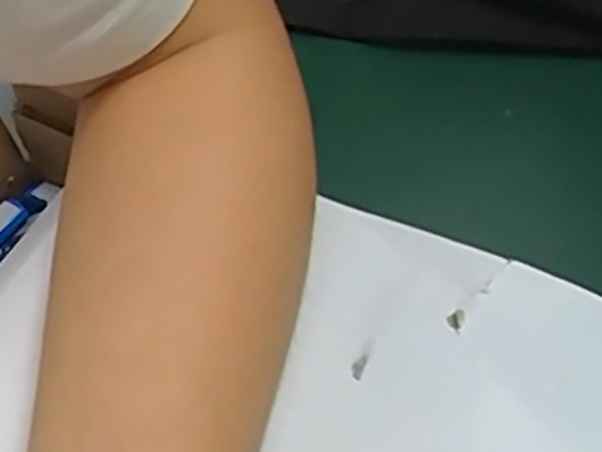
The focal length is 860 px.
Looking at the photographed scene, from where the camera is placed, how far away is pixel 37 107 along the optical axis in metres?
0.976

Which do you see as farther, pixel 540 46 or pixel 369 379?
pixel 540 46

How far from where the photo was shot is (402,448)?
0.989 ft

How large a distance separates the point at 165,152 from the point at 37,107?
30.66 inches

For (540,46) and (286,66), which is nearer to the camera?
(286,66)

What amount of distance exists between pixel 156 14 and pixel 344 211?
110mm

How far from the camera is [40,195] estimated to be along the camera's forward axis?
1.075 meters

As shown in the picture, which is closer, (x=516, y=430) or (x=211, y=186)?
(x=211, y=186)

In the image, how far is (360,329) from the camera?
31.1 centimetres

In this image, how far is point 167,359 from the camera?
0.225m

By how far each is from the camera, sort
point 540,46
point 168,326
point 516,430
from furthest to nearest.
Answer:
point 540,46
point 516,430
point 168,326

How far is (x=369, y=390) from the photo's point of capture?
0.306 metres

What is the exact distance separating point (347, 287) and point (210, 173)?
0.086 meters

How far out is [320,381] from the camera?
1.027 ft

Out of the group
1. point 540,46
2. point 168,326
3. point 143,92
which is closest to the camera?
point 168,326

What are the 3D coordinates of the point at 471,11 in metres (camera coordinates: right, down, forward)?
(0.076, -0.098, 0.397)

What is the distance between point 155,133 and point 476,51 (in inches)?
7.21

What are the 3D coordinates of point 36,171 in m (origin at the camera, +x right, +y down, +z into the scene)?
(-0.349, -0.071, 1.091)

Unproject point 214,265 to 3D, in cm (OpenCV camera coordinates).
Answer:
(-2.5, 1.1, 23.8)

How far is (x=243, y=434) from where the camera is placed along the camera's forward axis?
0.233 metres

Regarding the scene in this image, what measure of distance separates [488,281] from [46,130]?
2.662 ft

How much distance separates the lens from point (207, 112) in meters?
0.260

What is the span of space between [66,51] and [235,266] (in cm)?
8.2
